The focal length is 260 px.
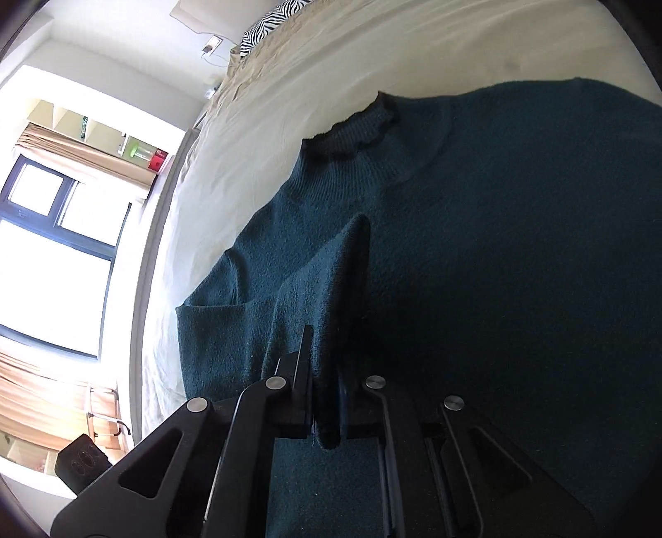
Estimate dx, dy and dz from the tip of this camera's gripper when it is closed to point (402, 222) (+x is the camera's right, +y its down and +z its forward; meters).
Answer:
(0.046, -0.065, 0.022)

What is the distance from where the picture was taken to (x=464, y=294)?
0.383 ft

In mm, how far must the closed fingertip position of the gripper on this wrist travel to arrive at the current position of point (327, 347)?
30

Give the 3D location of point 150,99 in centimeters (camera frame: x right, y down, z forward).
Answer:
(-138.6, -133.5, 135.0)

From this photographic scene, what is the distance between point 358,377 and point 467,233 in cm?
9.3

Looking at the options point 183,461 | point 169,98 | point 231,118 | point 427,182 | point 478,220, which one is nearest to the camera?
point 183,461

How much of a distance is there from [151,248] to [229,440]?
1493 mm

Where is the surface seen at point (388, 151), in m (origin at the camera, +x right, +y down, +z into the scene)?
(0.046, -0.086, 0.172)

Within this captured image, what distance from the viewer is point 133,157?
5.959 ft

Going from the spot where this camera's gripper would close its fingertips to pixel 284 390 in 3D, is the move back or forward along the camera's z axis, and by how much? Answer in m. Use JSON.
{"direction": "back", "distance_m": 0.052}

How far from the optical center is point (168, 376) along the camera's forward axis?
1.084 feet

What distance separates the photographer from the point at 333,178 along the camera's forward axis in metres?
0.203

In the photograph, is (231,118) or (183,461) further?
(231,118)

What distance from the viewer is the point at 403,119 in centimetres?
16.9

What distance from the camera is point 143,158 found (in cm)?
188.1

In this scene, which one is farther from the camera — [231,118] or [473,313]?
[231,118]

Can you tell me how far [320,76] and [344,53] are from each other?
0.175 ft

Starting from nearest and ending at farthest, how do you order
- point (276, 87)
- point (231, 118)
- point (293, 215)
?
point (293, 215)
point (276, 87)
point (231, 118)

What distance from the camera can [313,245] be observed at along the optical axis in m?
0.199

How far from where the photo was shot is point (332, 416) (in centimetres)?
8.8

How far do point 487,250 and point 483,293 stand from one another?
0.073ft

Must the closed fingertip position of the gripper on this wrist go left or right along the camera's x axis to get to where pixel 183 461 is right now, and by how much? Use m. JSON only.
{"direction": "left", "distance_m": 0.035}

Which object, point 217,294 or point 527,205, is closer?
point 527,205

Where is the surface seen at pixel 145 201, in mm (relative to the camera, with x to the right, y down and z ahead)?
(-1717, -639, 1955)

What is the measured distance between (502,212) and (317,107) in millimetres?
239

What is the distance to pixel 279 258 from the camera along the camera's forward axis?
22.2 cm

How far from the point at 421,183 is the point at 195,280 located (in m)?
0.314
